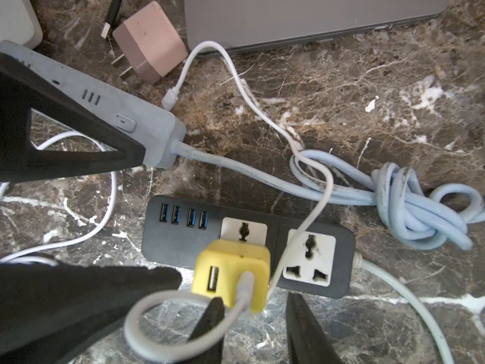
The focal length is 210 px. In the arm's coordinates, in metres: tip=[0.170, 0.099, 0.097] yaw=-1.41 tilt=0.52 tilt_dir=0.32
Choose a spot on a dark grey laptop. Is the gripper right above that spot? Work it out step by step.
Dark grey laptop: at (248, 25)
Going straight down, the gripper lands at: (259, 294)
Error right in the picture ~ -0.016 m
Error up in the picture ~ 0.180 m
Picture right, in the arm's axes = (cos(yaw), sin(yaw)) = (cos(-1.41), sin(-1.41)) = (0.160, -0.987)
Picture up, in the arm's axes = (-sin(yaw), cos(yaw)) = (0.987, 0.160)
Move = error right * picture right + error up * picture up = -0.016 * (0.160, -0.987) + 0.180 * (0.987, 0.160) = (0.175, 0.045) m
Goal = tip + move = (0.170, 0.099) + (0.175, 0.045) = (0.345, 0.144) m
Length of the move = sqrt(0.175**2 + 0.045**2) = 0.181 m
Lined up (within 0.02 m)? 0.181 >= 0.02, so no
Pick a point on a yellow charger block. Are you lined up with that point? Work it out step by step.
Yellow charger block: at (227, 258)
Going straight down, the gripper lands at: (259, 294)
Error right in the picture ~ -0.018 m
Error up in the picture ~ 0.015 m
Picture right, in the arm's axes = (cos(yaw), sin(yaw)) = (cos(-1.41), sin(-1.41)) = (0.160, -0.987)
Picture up, in the arm's axes = (-sin(yaw), cos(yaw)) = (0.987, 0.160)
Move = error right * picture right + error up * picture up = -0.018 * (0.160, -0.987) + 0.015 * (0.987, 0.160) = (0.012, 0.020) m
Goal = tip + move = (0.170, 0.099) + (0.012, 0.020) = (0.182, 0.119) m
Length of the move = sqrt(0.012**2 + 0.020**2) = 0.023 m
Lined up (within 0.02 m)? 0.023 >= 0.02, so no
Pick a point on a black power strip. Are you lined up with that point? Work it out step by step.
Black power strip: at (183, 224)
Going straight down, the gripper lands at: (259, 294)
Error right in the picture ~ -0.063 m
Error up in the picture ~ 0.025 m
Picture right, in the arm's axes = (cos(yaw), sin(yaw)) = (cos(-1.41), sin(-1.41)) = (0.160, -0.987)
Picture up, in the arm's axes = (-sin(yaw), cos(yaw)) = (0.987, 0.160)
Move = error right * picture right + error up * picture up = -0.063 * (0.160, -0.987) + 0.025 * (0.987, 0.160) = (0.015, 0.066) m
Goal = tip + move = (0.170, 0.099) + (0.015, 0.066) = (0.185, 0.165) m
Length of the move = sqrt(0.015**2 + 0.066**2) = 0.068 m
Lined up (within 0.02 m)? 0.068 >= 0.02, so no
